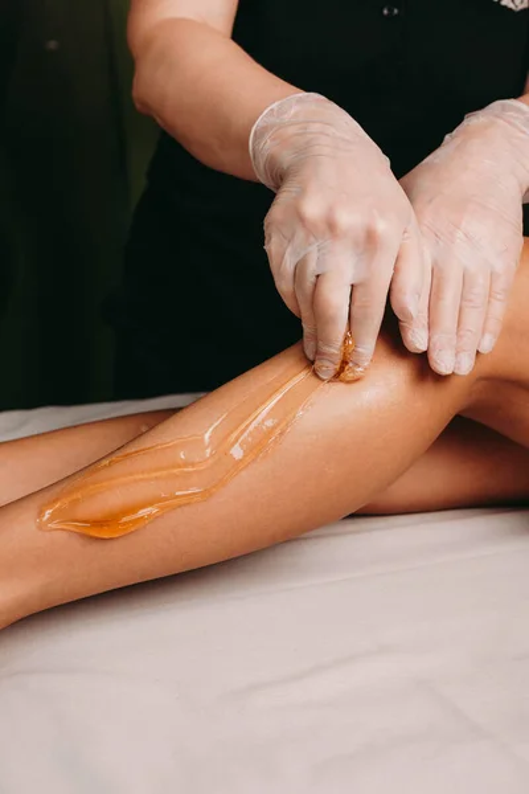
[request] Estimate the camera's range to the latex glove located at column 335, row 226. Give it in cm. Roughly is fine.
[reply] Around 95cm.
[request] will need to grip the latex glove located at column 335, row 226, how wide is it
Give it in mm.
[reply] 101mm
